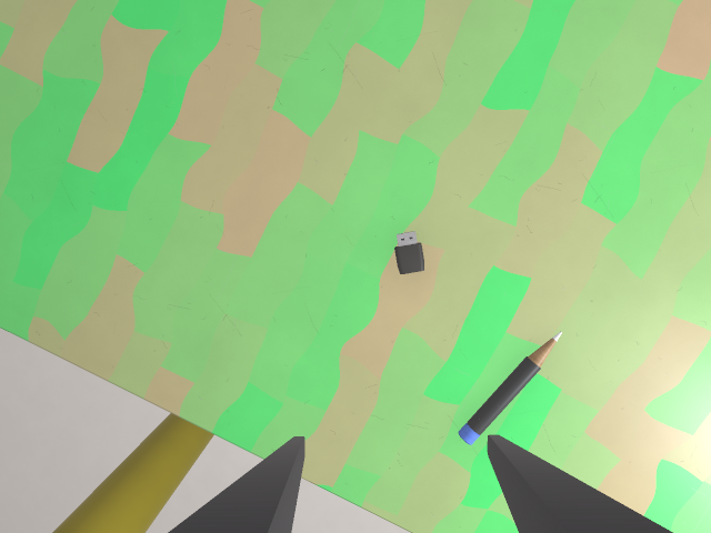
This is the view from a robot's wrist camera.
Query: Operator check: the marker left or right of TCP?
Result: right
Query: Relative to the TCP, is the plug off to the right? True or false?
Result: True
Query: Across and up/down, how far is the surface at <629, 287> from where the TCP is pointing in cm?
Result: 18.6 right and 2.0 up
Query: Distance and direction, both horizontal and vertical, from the gripper's aim to the surface at <596, 475> in cm?
Result: 17.0 right and 12.8 down
Query: sideways and vertical correction to aim the gripper at the surface at <528, 181> in cm?
Result: 10.9 right and 9.7 up
